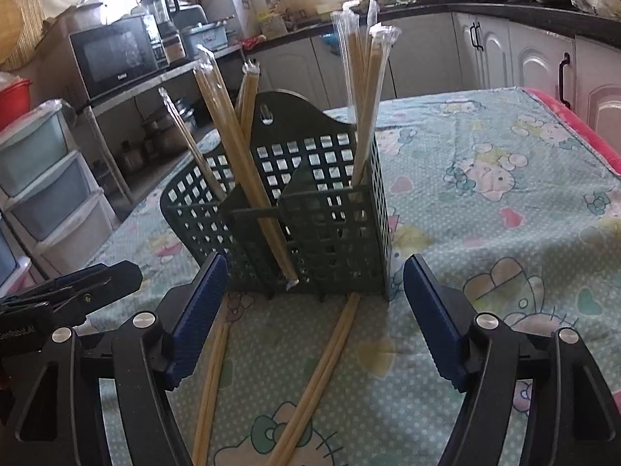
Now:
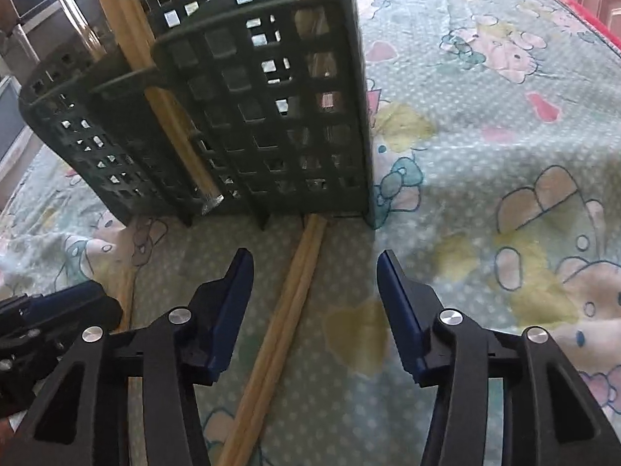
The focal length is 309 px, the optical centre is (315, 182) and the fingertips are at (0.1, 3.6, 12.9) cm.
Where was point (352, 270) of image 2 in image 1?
[374, 323]
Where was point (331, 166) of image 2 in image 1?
[364, 264]
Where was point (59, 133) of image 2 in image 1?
[188, 229]
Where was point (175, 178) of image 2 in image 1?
[267, 268]
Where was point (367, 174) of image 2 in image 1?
[383, 271]
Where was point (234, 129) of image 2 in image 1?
[312, 243]
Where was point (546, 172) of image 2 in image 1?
[499, 262]
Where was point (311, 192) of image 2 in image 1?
[352, 278]
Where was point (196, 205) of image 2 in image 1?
[279, 285]
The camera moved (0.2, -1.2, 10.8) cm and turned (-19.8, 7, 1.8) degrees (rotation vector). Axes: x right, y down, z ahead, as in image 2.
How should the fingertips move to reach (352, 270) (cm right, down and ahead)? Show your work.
Match in image 1: (374, 323)
Lens distortion: too large to triangulate
Depth ≈ 13.3 cm
Right of the camera = (x − centre x) × depth / focal length = (352 − 315) × 13.3 / 309 = 1.6 cm
Down from the camera = (y − centre y) × depth / focal length = (270 − 182) × 13.3 / 309 = 3.8 cm
Offset = (right, down, depth) − fingertips = (1.6, 3.8, 13.3) − (0.1, 3.6, 12.9) = (1.5, 0.2, 0.4) cm
Between the fingers? yes
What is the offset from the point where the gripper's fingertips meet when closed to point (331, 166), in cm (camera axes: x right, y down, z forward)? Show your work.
Match in image 1: (364, 264)
Lens distortion: too large to triangulate
Depth ≈ 12.1 cm
Right of the camera = (x − centre x) × depth / focal length = (331 − 315) × 12.1 / 309 = 0.6 cm
Down from the camera = (y − centre y) × depth / focal length = (166 − 182) × 12.1 / 309 = -0.6 cm
Offset = (right, down, depth) − fingertips = (0.6, -0.6, 12.1) − (0.1, 3.6, 12.9) = (0.5, -4.2, -0.8) cm
Between the fingers? no
